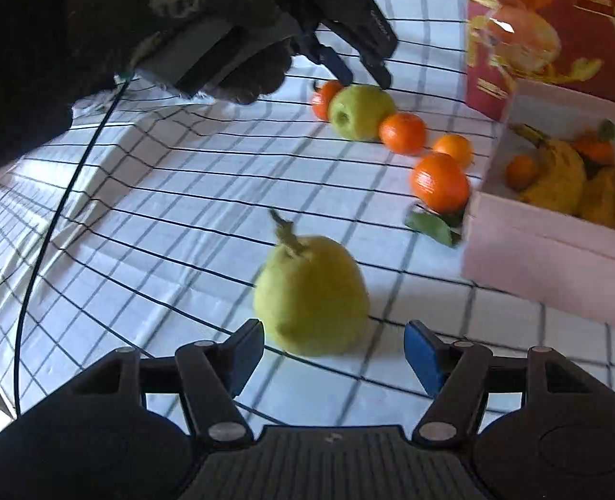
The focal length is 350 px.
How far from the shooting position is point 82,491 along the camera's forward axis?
0.037m

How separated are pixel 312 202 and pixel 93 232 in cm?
24.7

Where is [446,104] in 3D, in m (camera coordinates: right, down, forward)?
(0.164, -0.172, 0.375)

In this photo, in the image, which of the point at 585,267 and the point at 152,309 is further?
the point at 152,309

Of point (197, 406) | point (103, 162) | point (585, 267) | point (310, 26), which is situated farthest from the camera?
point (103, 162)

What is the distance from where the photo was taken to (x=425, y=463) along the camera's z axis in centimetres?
4.8

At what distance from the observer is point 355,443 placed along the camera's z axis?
0.177 feet

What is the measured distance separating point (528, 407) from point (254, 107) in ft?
1.531

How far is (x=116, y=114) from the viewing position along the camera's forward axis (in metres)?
0.477

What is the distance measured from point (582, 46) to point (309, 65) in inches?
12.73

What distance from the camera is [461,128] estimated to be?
33.5 cm

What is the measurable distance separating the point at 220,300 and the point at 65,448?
197 millimetres

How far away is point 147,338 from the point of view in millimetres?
230

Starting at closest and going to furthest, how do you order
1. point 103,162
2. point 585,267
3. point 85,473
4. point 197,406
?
point 85,473, point 197,406, point 585,267, point 103,162

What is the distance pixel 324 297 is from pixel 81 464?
0.427ft

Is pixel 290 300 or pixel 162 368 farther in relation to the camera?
pixel 290 300

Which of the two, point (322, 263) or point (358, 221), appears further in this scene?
point (358, 221)

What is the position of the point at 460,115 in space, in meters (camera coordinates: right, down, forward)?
(0.170, -0.151, 0.355)

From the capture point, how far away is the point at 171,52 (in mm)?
181

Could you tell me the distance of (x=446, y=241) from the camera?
0.220m

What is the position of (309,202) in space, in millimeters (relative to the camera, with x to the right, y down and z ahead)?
(2, -40, 296)

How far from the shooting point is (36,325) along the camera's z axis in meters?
0.260

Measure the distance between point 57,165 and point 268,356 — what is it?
51.1 centimetres
